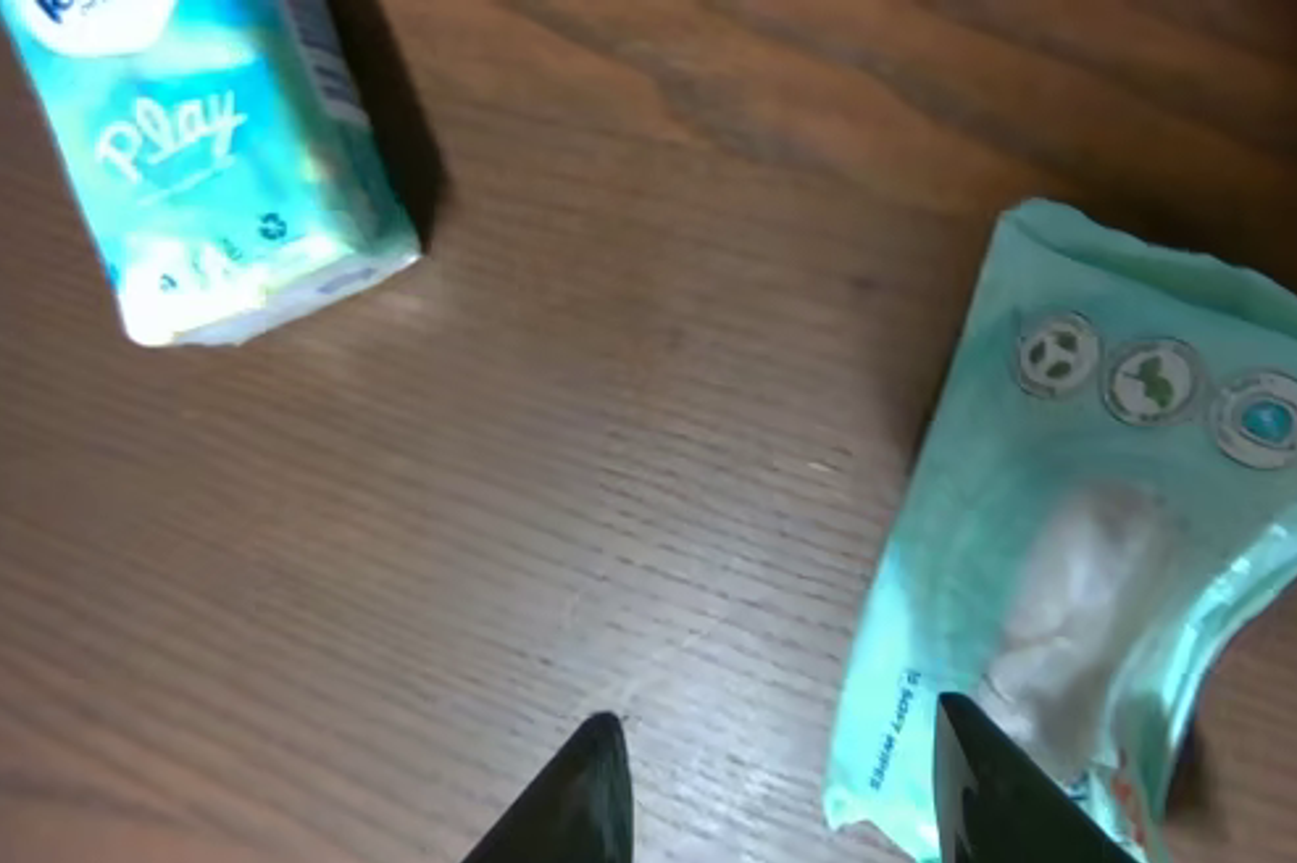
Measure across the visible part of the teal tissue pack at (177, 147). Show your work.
Actual size: about 5.4 cm
Edges: (71, 190), (352, 77)
Apparent size = sqrt((352 - 71)^2 + (190 - 77)^2) = 303 px
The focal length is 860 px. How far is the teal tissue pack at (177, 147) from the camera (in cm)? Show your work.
Depth = focal length * actual size / apparent size = 860 * 5.4 / 303 = 15.3 cm
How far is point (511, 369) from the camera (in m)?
0.18
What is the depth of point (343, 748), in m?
0.19
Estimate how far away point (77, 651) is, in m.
0.21
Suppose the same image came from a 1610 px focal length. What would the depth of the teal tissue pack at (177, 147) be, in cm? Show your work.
Depth = focal length * actual size / apparent size = 1610 * 5.4 / 303 = 28.7 cm
